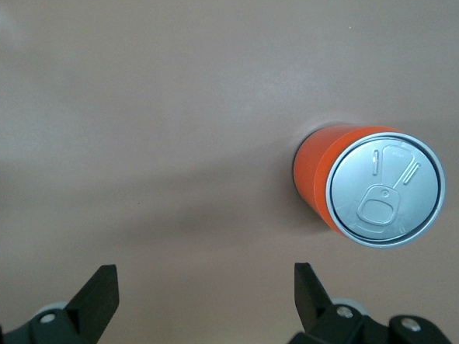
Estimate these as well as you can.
Q: whats the distance gripper tips -> the grey lid at (385, 185)
Measure in inches.
A: 13.6 in
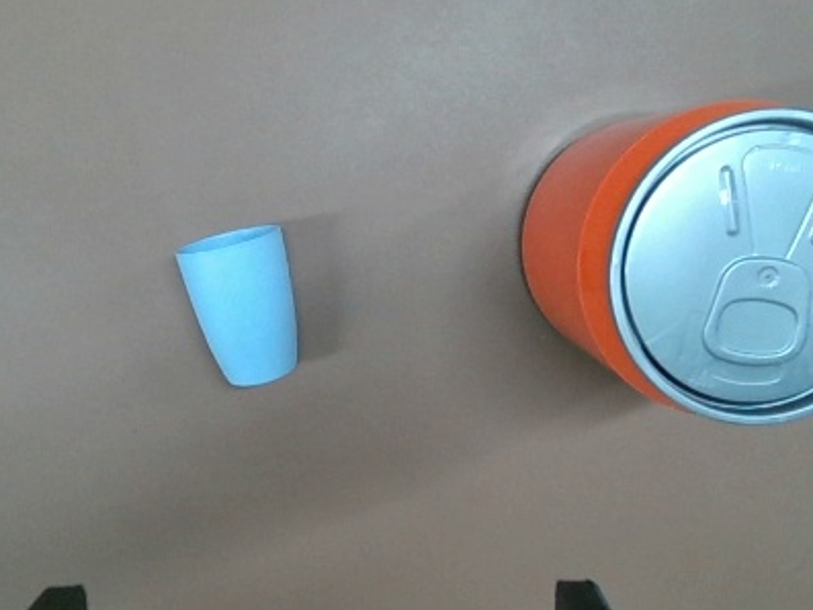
Q: whats the distance gripper tips -> the small light-blue plastic cup at (236, 271)
Measure in inches.
A: 15.6 in
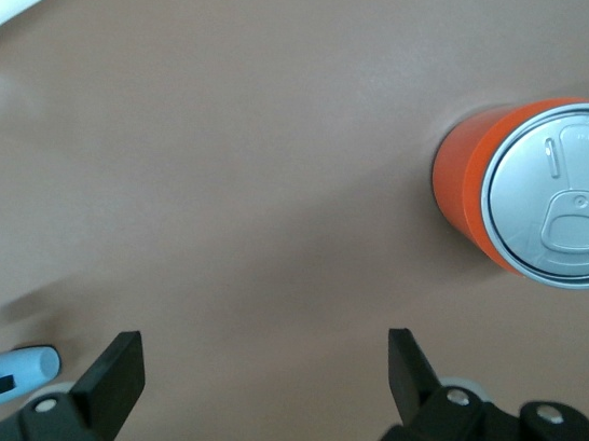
Q: whats the distance gripper tips -> the grey lid at (558, 198)
Measure in inches.
A: 12.6 in
